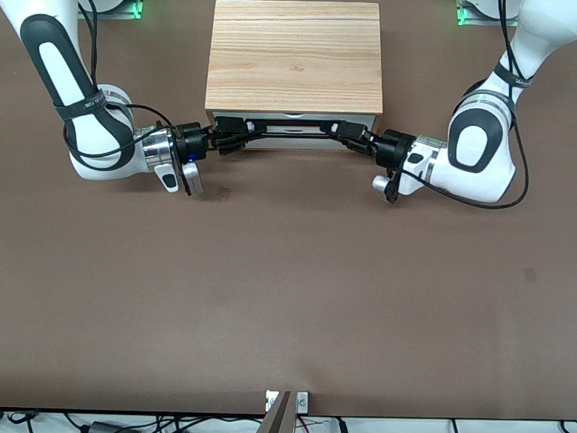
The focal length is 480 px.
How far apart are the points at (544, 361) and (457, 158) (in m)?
0.501
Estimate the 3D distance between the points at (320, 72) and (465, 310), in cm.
58.6
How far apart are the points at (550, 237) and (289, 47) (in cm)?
71.0
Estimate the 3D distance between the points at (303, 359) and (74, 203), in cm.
62.0
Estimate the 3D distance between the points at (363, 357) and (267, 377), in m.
0.201
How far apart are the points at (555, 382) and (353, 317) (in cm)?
42.4
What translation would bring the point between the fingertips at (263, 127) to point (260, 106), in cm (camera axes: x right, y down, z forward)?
-0.5, -3.7, -3.3
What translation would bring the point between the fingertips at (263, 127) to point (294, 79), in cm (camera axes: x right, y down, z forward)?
6.3, -9.4, -1.7
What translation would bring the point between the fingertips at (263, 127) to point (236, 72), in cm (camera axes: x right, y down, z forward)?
-5.4, -10.9, -1.3
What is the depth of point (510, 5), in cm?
122.7
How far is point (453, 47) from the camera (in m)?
1.231
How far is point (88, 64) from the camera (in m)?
1.226
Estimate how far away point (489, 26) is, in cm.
125.7
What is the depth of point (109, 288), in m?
1.039
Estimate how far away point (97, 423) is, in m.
0.956
